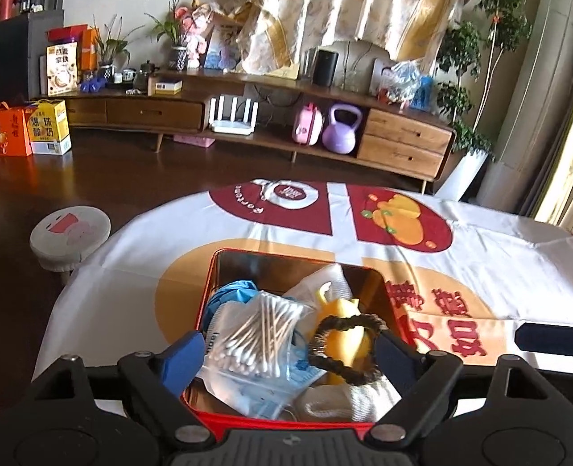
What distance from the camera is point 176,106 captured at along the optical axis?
1631 mm

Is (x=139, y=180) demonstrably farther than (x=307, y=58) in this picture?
No

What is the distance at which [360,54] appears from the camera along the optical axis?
178.0 centimetres

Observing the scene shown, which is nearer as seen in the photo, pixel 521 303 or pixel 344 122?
pixel 521 303

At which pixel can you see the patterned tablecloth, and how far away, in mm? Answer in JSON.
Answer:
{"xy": [494, 252], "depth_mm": 581}

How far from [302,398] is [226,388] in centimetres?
6.0

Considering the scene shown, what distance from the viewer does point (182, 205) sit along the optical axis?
0.52 m

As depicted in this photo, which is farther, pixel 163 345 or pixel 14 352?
pixel 14 352

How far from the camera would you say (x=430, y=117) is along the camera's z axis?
1.74 metres

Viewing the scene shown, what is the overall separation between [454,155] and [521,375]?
1985 millimetres

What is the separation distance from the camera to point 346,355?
0.27 m

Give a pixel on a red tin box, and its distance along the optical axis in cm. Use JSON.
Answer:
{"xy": [289, 418], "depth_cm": 22.2}

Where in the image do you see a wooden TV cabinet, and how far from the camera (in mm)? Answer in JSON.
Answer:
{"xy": [275, 122], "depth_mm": 1972}

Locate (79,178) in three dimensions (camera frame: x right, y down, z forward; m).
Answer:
(-1.076, -0.299, 1.487)

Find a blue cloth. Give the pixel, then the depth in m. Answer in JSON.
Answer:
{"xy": [229, 294], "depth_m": 0.314}

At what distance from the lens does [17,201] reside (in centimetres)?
125.8

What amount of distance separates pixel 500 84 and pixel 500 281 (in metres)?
1.77

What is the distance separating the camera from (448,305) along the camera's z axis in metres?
0.43

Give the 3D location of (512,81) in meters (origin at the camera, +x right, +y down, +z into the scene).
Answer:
(1.393, -0.978, 1.578)

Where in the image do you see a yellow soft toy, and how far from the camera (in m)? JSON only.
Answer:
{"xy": [340, 339], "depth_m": 0.278}

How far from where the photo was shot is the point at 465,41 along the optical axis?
4.623 ft

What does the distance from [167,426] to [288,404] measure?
0.20m

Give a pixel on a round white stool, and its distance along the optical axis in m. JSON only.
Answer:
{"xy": [69, 236], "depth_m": 0.849}
